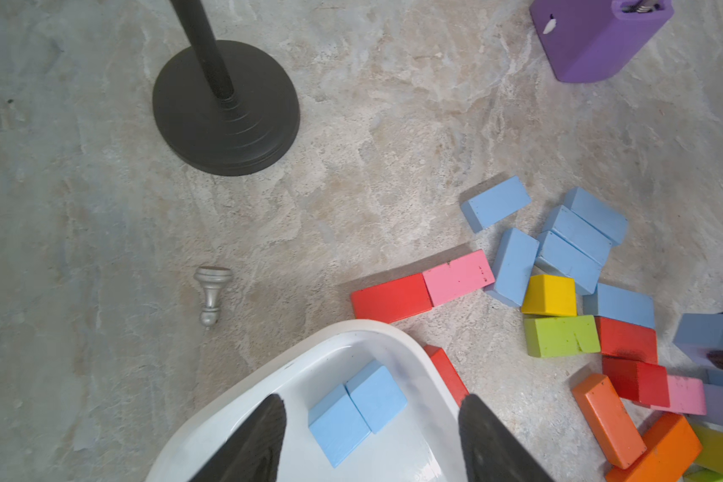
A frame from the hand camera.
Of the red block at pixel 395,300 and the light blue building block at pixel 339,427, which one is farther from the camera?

The red block.

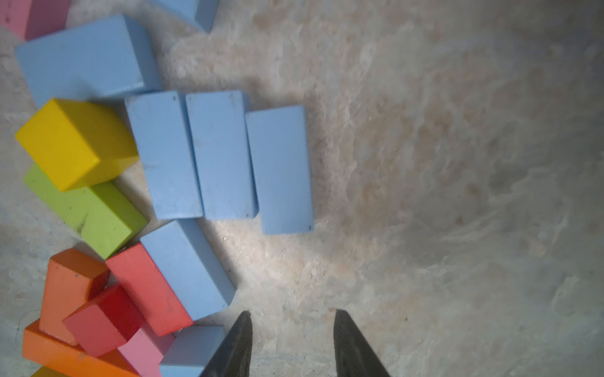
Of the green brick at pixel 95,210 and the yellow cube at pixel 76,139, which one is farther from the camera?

The green brick.

